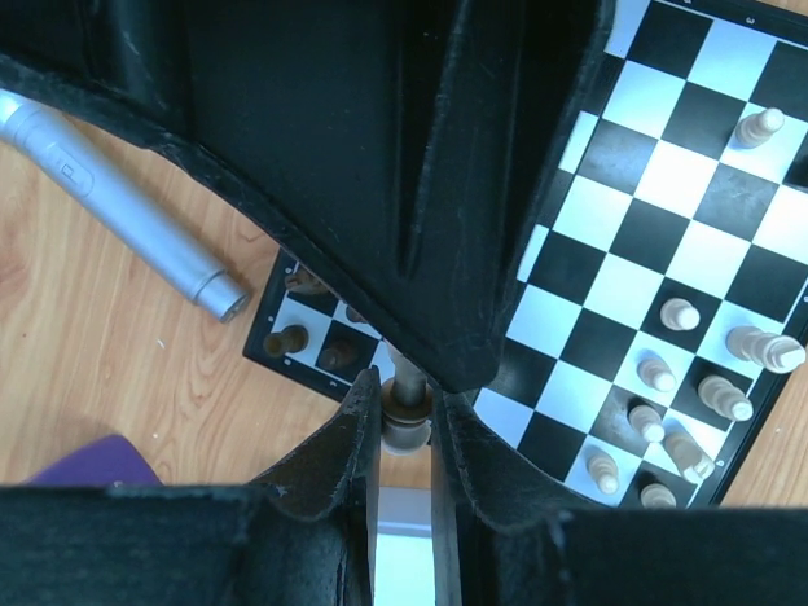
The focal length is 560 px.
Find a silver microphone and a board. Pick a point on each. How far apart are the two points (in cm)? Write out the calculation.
Silver microphone: at (5, 115), depth ≈ 33.7 cm
Board: at (695, 219), depth ≈ 28.7 cm
Gap in the image plane ≈ 40.0 cm
Depth gap = 33.7 - 28.7 = 5.0 cm
Total distance = √(gap in the image plane² + depth gap²) = √(40.0² + 5.0²) = 40.3 cm
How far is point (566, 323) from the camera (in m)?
0.305
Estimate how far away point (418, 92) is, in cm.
8.0
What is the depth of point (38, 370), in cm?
39.7
